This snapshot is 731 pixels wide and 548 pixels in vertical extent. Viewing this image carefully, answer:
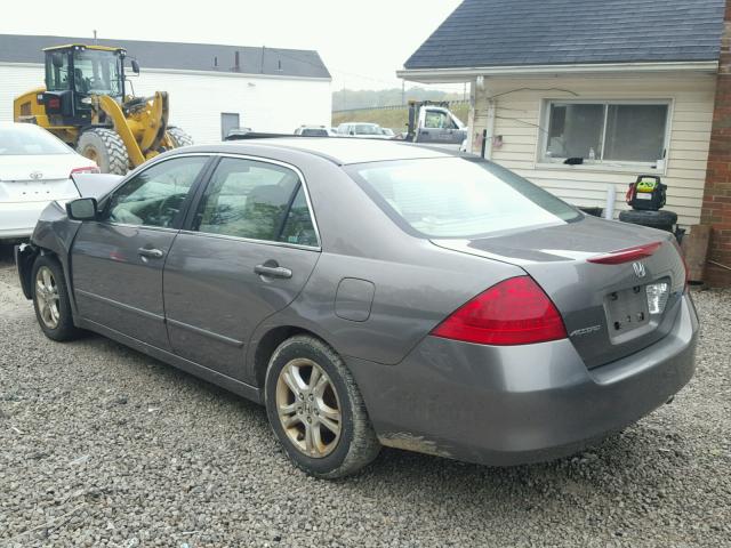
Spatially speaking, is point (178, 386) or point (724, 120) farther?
point (724, 120)

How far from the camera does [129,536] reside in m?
2.80

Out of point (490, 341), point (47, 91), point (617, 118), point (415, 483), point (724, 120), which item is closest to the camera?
point (490, 341)

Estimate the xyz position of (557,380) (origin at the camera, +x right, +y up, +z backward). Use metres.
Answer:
(0.71, -0.39, -2.57)

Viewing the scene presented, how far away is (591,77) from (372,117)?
60.2 metres

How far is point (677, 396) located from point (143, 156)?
11.6m

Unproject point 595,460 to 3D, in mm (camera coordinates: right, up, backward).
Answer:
(1142, -927, -3459)

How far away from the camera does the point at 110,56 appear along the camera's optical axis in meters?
16.1

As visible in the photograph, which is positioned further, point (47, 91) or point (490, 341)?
point (47, 91)

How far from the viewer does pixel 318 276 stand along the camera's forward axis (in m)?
3.09

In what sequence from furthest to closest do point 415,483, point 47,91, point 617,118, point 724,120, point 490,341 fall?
point 47,91 → point 617,118 → point 724,120 → point 415,483 → point 490,341

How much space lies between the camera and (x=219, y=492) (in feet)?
10.3

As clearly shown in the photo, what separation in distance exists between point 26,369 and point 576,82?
8.42 m

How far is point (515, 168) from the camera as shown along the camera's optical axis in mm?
10867

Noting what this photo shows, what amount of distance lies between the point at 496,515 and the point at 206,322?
176 cm

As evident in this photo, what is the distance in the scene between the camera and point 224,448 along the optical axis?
11.7 feet

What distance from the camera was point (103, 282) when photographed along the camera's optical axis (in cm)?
449

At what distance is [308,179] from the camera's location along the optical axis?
3379 millimetres

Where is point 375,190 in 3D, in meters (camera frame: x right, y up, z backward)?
(0.05, 0.39, -3.24)

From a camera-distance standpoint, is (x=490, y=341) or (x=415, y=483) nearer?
(x=490, y=341)

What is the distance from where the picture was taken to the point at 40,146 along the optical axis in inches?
340

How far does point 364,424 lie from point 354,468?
0.86 ft

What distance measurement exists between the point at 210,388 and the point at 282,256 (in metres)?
1.47
